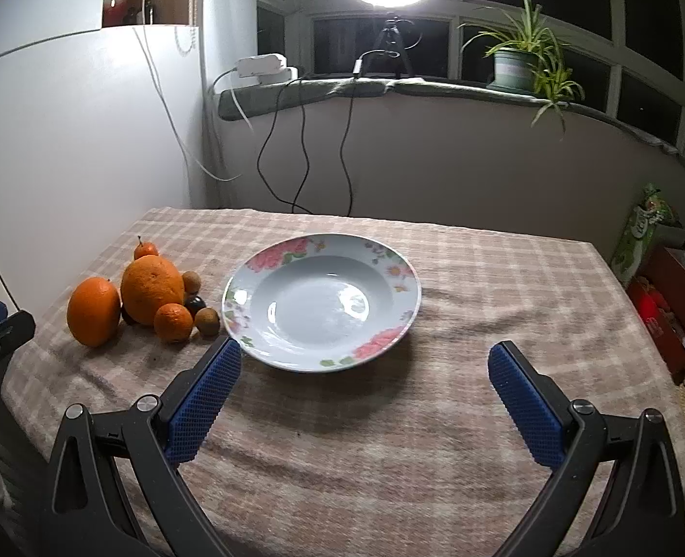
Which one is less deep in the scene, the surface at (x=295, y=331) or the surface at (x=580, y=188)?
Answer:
The surface at (x=295, y=331).
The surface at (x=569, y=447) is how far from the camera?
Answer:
4.9 cm.
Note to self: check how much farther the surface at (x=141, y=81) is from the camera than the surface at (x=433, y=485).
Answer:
24.9 cm.
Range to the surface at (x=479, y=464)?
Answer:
15.4 cm.
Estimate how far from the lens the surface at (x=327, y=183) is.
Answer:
67.8 cm.
